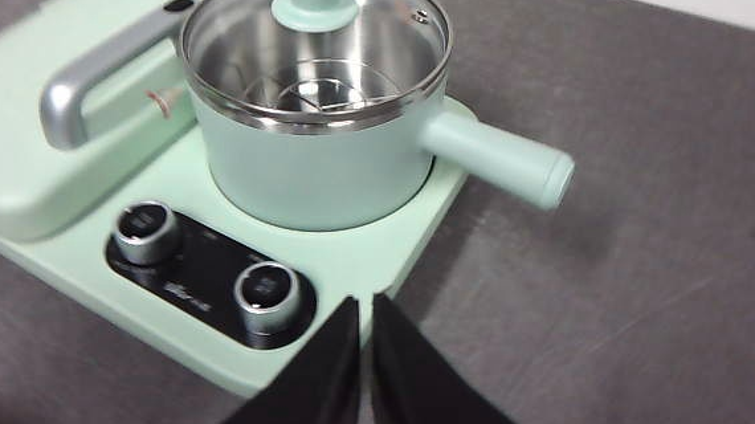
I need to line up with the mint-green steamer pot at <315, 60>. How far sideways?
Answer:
Left: 3.2 cm
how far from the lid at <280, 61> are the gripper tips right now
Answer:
30.2 cm
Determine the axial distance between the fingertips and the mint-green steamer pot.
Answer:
29.7 cm
